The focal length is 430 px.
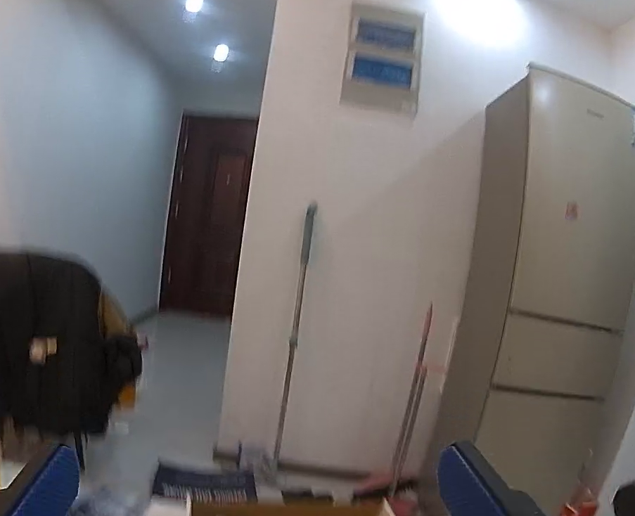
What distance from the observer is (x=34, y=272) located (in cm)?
122.1

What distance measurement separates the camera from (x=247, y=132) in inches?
168.57

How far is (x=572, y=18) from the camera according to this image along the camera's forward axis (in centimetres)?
168.1

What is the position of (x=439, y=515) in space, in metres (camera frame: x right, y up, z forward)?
(0.504, -0.958, 1.399)

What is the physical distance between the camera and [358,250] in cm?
173.2

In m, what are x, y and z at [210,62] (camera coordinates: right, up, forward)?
(-0.881, 1.766, 3.483)

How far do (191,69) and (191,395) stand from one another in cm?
294.2

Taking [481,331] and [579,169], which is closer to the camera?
[579,169]

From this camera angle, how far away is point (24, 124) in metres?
1.790

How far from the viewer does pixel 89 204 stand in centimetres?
267.2

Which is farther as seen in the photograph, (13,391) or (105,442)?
(105,442)

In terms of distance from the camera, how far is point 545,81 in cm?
120.9

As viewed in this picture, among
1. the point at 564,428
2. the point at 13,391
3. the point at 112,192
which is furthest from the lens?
the point at 112,192

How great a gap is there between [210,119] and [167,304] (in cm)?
202.4

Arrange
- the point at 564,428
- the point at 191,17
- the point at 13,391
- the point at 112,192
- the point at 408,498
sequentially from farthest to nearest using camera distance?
the point at 112,192 → the point at 191,17 → the point at 408,498 → the point at 564,428 → the point at 13,391

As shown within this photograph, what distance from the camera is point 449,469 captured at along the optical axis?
0.327 ft

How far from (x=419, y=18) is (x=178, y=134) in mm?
3261

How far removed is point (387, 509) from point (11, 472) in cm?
46.8

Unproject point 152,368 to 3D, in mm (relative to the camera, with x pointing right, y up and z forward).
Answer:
(-1148, -756, 2788)

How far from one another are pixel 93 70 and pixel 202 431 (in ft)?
7.735

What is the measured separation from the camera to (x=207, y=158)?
4.315 meters

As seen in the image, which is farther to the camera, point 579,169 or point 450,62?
point 450,62

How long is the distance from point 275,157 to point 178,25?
182.9 centimetres
